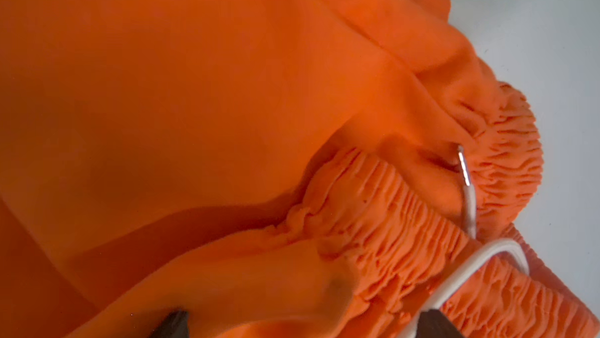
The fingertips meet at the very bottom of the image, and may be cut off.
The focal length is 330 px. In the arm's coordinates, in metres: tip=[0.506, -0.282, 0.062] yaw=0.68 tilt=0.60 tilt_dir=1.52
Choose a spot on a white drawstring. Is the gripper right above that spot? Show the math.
White drawstring: at (504, 245)
Where the gripper would land: (290, 299)
Error right in the picture ≈ 0.101 m
Error up in the picture ≈ 0.004 m
Picture right, in the arm's axes = (cos(yaw), sin(yaw)) = (cos(0.68), sin(0.68)) = (0.778, 0.629)
Picture up, in the arm's axes = (-sin(yaw), cos(yaw)) = (-0.629, 0.778)
Move = error right · picture right + error up · picture up = 0.101 · (0.778, 0.629) + 0.004 · (-0.629, 0.778) = (0.076, 0.067) m
Target = tip + move = (0.506, -0.282) + (0.076, 0.067) = (0.582, -0.215) m
Length of the move = √(0.076² + 0.067²) = 0.101 m
Lined up (within 0.02 m)? 0.101 ≥ 0.02, so no
